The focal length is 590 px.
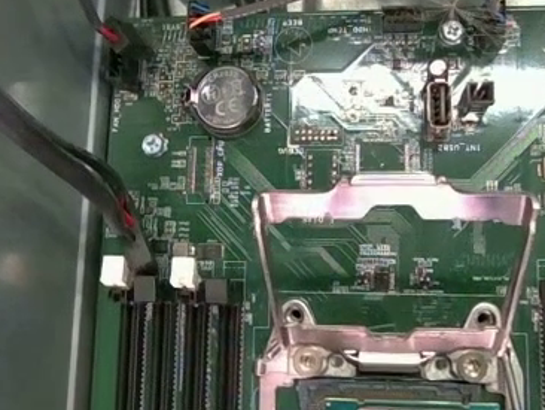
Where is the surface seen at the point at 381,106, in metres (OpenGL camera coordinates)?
(0.034, 0.031, -0.181)

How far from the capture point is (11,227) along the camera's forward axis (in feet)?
0.498

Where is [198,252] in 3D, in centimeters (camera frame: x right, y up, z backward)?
(-2.3, -1.5, -18.6)

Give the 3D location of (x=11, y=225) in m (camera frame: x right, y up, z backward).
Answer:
(-0.065, -0.005, -0.152)

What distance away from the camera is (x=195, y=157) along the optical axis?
19.0 cm

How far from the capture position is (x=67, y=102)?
0.177 meters

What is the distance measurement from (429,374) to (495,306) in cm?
2.8

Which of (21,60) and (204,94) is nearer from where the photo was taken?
(21,60)

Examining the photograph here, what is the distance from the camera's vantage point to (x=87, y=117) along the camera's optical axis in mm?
188

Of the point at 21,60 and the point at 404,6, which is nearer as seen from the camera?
the point at 21,60

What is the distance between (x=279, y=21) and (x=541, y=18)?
0.272ft

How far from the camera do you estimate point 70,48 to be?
0.582 feet

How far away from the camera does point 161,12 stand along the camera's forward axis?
0.213m

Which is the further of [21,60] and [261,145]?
[261,145]

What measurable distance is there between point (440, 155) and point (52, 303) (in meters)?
0.120

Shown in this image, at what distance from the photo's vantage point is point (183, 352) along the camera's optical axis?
0.179 metres

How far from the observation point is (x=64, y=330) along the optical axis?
0.584 feet

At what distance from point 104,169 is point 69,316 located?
5.4cm

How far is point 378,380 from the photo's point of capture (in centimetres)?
16.5

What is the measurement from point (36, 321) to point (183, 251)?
0.149 feet

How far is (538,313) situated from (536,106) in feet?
0.203
